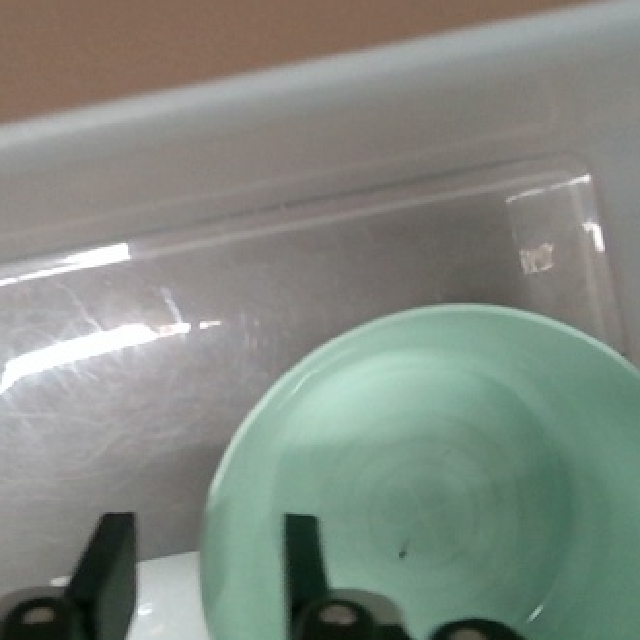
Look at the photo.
1. Left or right: which way must the jaws travel to line up with the mint-green bowl near 481,510?
Right.
2. Distance from the jaw tips to the mint-green bowl near 481,510 along the approach axis? Report lengths in m.
0.052m.
